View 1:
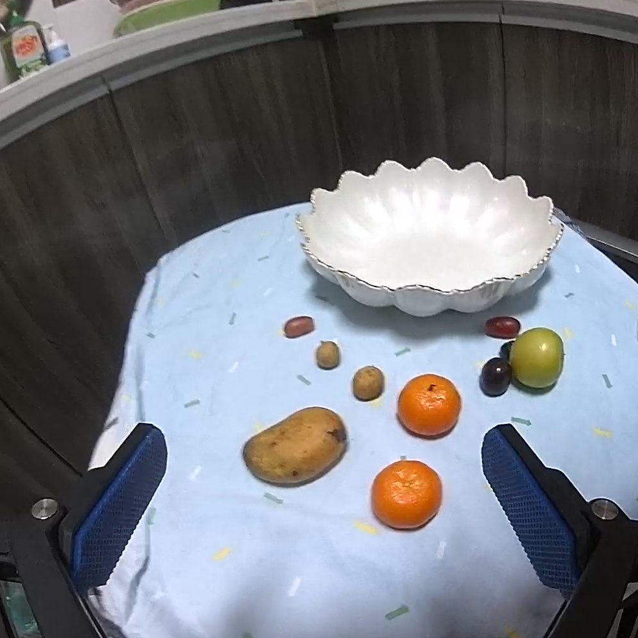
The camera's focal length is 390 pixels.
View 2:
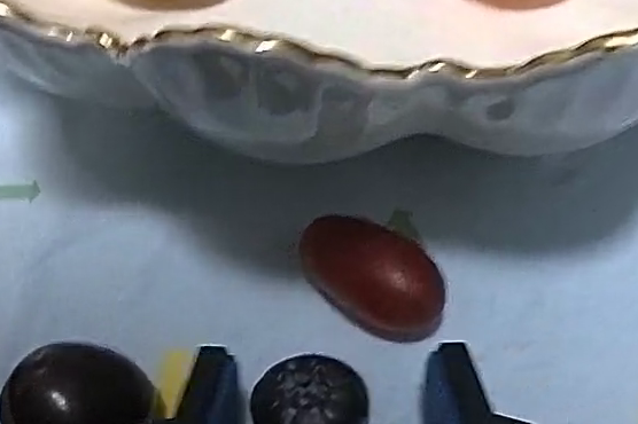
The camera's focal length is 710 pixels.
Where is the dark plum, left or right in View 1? Right.
